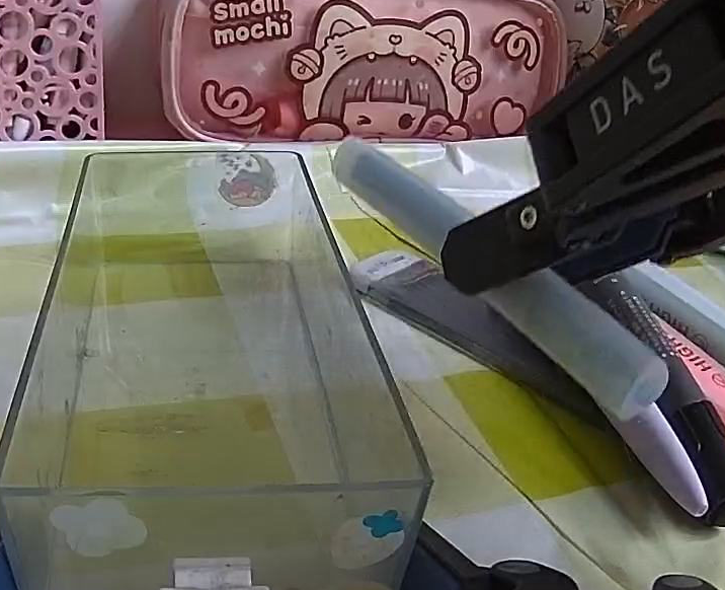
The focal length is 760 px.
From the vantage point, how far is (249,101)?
36.0 centimetres

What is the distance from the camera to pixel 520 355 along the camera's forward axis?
23.9cm

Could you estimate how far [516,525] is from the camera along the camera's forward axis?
0.178 m

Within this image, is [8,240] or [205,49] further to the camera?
[205,49]

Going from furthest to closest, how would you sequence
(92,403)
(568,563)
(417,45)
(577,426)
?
1. (417,45)
2. (577,426)
3. (92,403)
4. (568,563)

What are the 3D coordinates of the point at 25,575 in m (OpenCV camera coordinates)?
(-0.056, 0.048, 0.113)

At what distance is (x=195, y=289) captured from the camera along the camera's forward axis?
0.814 feet

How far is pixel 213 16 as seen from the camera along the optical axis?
33.2 centimetres

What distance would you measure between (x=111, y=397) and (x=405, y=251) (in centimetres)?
14.4

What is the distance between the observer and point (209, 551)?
0.115 meters

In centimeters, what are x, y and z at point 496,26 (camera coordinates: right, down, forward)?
(7.6, -14.3, 38.8)

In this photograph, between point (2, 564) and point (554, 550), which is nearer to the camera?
point (2, 564)

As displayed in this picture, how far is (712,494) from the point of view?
17.8 centimetres

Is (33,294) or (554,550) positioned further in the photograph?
(33,294)

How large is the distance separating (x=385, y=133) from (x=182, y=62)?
0.110 meters

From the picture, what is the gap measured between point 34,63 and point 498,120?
24.8 cm

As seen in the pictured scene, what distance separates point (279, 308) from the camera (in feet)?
0.805

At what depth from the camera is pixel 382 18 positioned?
0.359 meters

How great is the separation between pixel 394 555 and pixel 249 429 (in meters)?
0.077

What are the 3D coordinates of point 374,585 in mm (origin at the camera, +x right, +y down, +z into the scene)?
(3, 51, 127)

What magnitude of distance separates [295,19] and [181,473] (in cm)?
24.5

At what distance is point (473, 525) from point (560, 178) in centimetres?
8.8

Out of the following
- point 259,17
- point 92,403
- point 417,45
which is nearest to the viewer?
point 92,403
